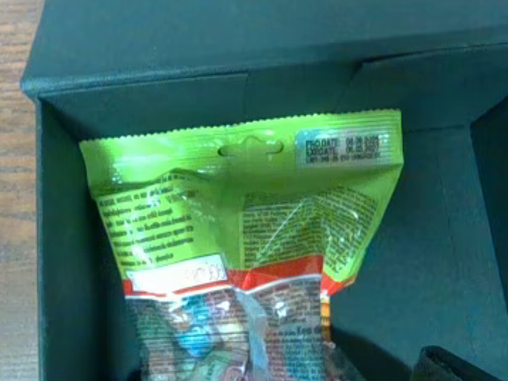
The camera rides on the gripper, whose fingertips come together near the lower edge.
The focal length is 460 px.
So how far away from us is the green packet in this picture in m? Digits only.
0.191

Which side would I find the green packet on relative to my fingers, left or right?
right

